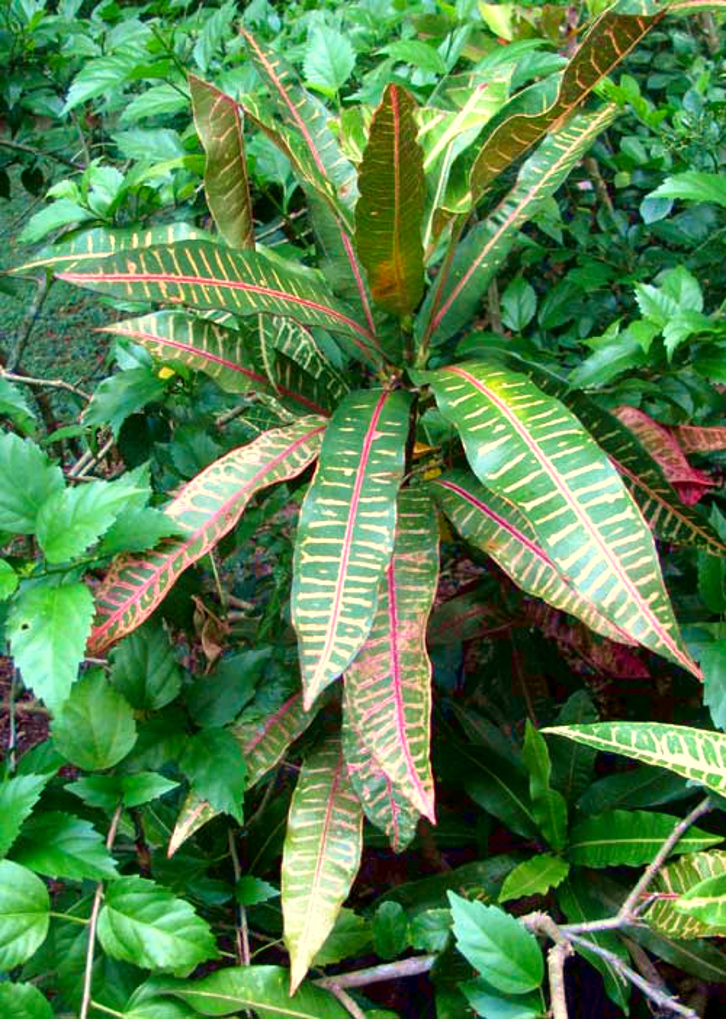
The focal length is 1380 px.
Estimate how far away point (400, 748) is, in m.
0.786
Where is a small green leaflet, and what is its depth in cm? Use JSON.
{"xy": [50, 637], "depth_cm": 75.1}
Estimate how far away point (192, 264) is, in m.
0.810
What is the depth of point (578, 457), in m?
0.769
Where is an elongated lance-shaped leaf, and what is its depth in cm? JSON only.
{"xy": [400, 658], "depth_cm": 82.2}
